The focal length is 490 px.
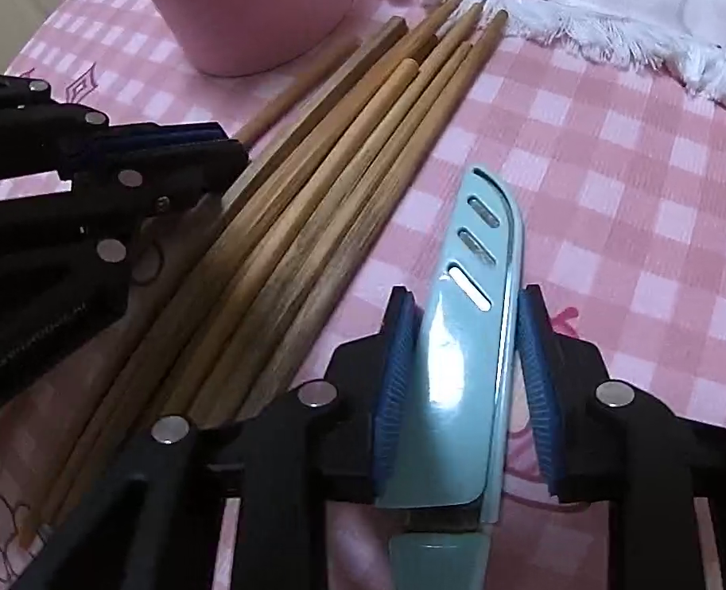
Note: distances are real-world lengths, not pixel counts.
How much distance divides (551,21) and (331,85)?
0.082 meters

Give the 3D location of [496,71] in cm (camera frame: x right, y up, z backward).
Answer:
(4.3, 7.4, -14.7)

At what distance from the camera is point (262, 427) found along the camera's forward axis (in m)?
0.081

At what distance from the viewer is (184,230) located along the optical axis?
15.8cm

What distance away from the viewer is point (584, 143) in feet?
0.434

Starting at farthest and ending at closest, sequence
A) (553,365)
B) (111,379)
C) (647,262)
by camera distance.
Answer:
(111,379), (647,262), (553,365)

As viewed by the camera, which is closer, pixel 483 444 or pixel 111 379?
pixel 483 444

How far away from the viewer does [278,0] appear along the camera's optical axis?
14.5cm

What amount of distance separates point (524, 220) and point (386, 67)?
0.072m

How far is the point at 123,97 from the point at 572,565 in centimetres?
23.5

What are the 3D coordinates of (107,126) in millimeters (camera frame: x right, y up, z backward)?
(-81, 45, -130)

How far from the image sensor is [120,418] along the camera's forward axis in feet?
0.457

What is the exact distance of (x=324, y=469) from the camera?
0.248ft

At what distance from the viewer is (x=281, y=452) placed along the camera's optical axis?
75mm

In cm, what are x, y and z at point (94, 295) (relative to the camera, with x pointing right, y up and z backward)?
(-5.7, -0.3, -9.3)

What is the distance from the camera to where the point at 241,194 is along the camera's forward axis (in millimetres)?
155

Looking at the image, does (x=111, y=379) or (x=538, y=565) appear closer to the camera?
(x=538, y=565)

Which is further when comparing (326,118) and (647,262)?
(326,118)

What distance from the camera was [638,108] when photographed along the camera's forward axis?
130 millimetres

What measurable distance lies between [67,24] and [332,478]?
29.8 cm

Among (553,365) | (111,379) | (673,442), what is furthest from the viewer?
(111,379)

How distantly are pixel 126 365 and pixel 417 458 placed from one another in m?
0.096

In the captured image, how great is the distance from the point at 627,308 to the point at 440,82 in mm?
93
